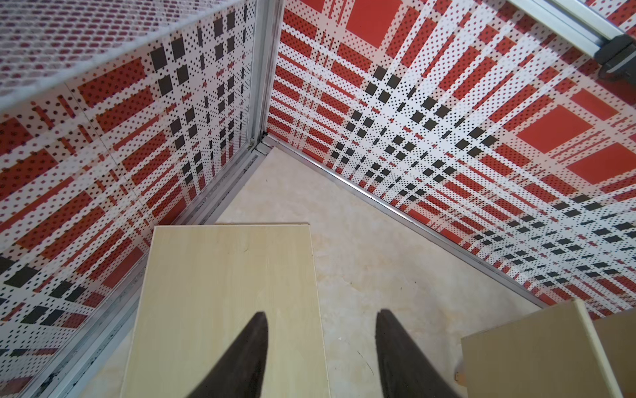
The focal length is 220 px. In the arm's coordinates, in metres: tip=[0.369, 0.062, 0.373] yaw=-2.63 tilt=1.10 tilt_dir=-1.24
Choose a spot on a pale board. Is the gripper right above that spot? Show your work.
Pale board: at (224, 272)
Where the gripper would land: (250, 352)
Offset right in the image ≈ -0.068 m
Offset up in the image ≈ 0.116 m
Image right, in the arm's axes = (cos(yaw), sin(yaw)) = (cos(-2.63), sin(-2.63)) = (-0.872, -0.490)
Image up, in the arm's axes = (-sin(yaw), cos(yaw)) = (0.490, -0.872)
Move = offset right × image right + offset up × image up = -0.068 × (-0.872, -0.490) + 0.116 × (0.490, -0.872) = (0.116, -0.068) m
Goal = tip + move = (0.369, 0.062) + (0.116, -0.068) = (0.485, -0.006) m
Distance to move = √(0.116² + (-0.068)²) = 0.134 m
Lined up (within 0.02 m)? 0.134 ≥ 0.02, so no
